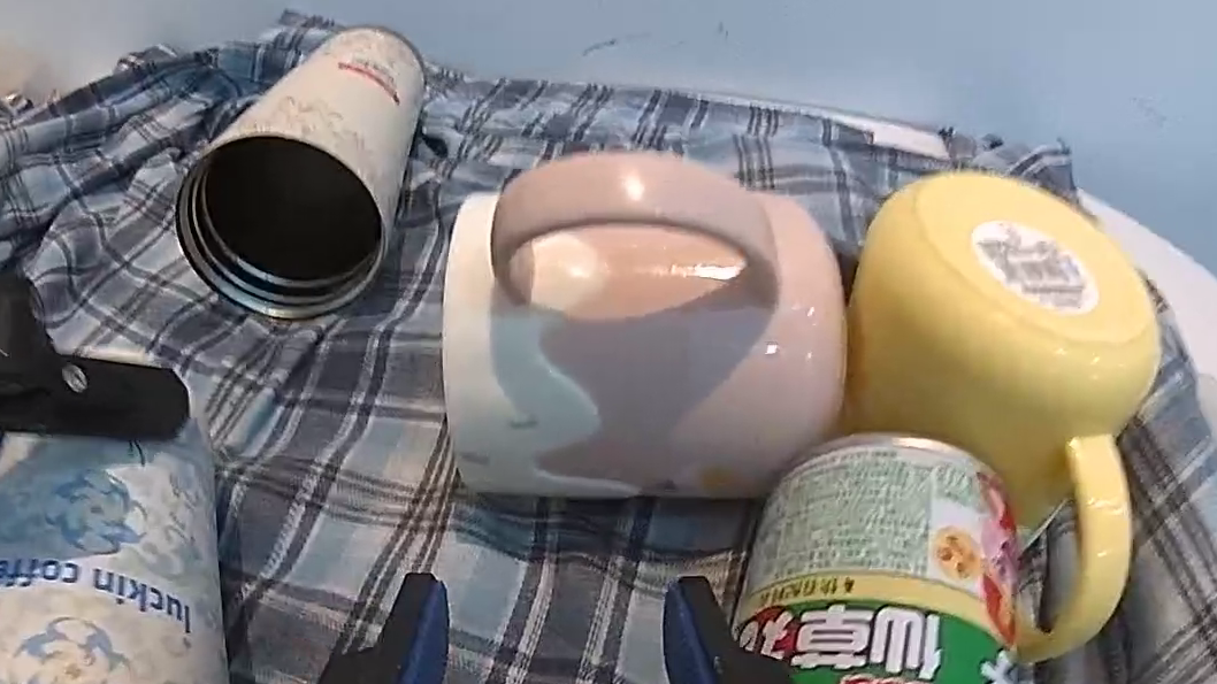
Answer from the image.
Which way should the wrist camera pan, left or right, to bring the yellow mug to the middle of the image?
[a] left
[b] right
b
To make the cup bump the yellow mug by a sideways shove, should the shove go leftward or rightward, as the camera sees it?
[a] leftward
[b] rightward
b
